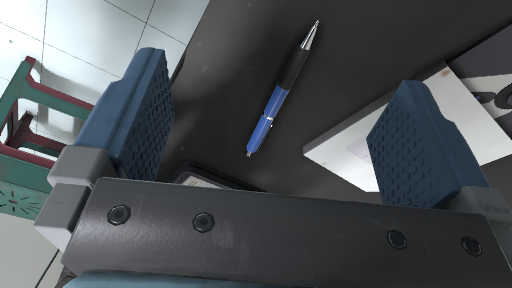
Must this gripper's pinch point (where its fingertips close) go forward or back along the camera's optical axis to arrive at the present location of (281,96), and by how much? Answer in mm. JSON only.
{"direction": "forward", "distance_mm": 83}

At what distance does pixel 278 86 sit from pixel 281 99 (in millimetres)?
11

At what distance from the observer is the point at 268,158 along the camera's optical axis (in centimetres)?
28.8

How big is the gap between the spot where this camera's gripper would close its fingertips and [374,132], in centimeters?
4.9

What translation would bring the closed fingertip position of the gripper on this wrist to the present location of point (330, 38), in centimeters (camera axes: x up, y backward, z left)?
(4.8, -5.7, -3.7)

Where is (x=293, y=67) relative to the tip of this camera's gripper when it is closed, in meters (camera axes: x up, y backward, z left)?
(0.031, -0.064, -0.015)

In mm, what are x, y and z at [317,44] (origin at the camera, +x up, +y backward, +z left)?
(65, -190, -40)

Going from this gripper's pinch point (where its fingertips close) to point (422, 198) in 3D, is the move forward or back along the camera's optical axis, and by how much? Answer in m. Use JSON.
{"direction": "back", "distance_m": 0.031}

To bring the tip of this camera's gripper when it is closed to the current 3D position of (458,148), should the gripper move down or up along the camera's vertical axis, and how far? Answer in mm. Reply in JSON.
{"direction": "down", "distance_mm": 21}

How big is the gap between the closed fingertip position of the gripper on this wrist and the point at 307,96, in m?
0.101

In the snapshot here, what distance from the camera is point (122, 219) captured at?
0.061 m

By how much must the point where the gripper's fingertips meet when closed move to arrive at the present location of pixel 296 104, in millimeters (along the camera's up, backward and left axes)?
(12, -102, -22)

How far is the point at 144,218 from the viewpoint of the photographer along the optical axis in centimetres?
6.2

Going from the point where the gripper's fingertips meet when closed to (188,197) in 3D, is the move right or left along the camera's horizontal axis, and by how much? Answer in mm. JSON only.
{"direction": "left", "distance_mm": 25}

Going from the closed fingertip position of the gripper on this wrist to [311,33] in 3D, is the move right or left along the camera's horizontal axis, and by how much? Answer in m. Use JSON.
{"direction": "right", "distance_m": 0.023}

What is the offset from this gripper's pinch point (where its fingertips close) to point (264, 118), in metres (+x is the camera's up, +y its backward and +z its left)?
(0.001, -0.103, 0.003)

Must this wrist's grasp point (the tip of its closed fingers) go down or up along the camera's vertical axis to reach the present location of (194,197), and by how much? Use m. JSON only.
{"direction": "down", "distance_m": 0.032}

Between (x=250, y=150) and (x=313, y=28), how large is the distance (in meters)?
0.123

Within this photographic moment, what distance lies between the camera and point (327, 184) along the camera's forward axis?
0.319 meters
